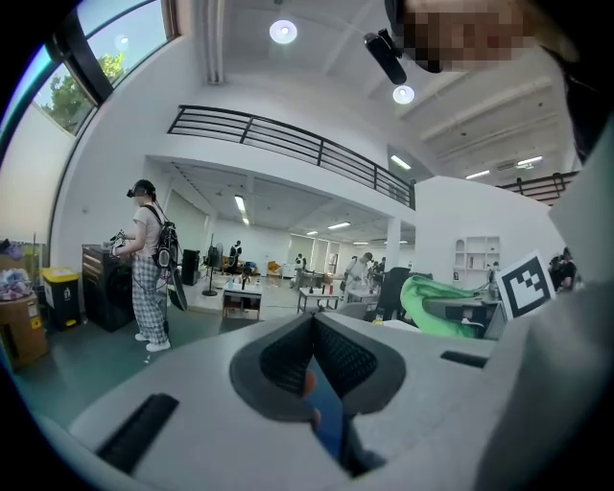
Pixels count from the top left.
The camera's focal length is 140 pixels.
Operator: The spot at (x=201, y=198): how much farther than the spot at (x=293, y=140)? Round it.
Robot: 6 feet
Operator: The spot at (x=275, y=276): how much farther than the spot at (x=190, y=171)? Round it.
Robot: 11 feet
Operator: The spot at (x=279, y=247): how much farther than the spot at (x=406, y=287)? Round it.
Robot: 19 feet
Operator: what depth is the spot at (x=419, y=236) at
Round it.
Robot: 11 feet
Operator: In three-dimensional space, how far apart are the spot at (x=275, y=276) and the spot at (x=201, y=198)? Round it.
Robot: 13 feet
